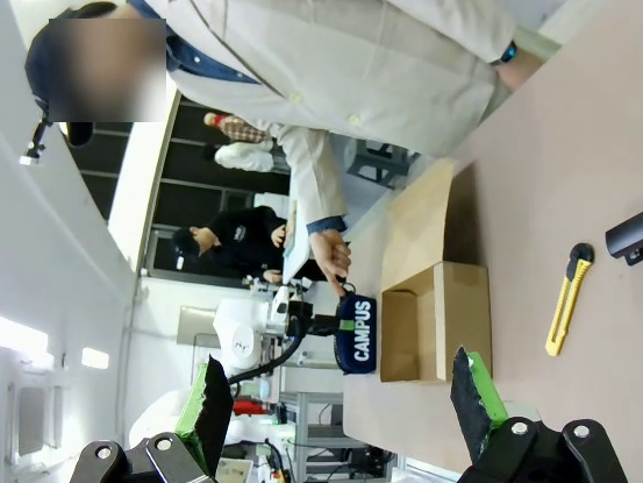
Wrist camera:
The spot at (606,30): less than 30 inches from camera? yes
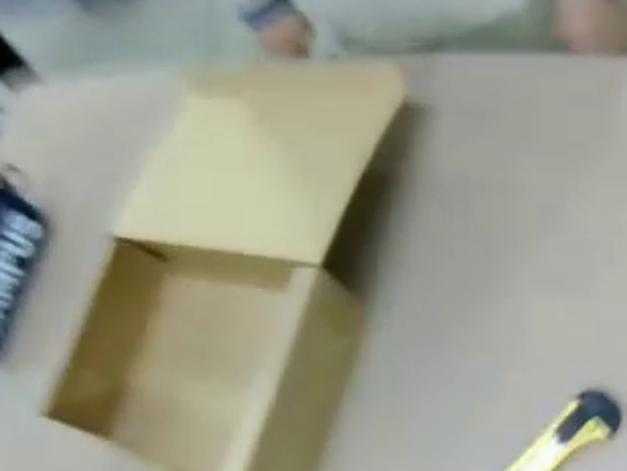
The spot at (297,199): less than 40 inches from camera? yes
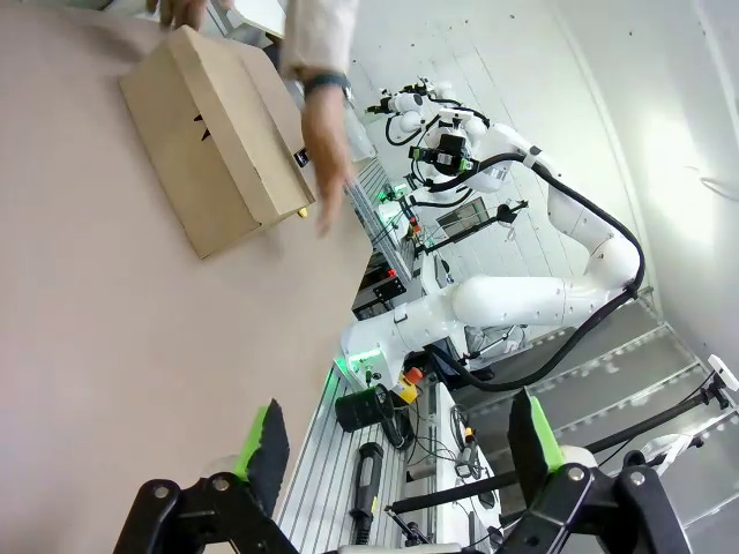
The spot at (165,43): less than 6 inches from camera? no
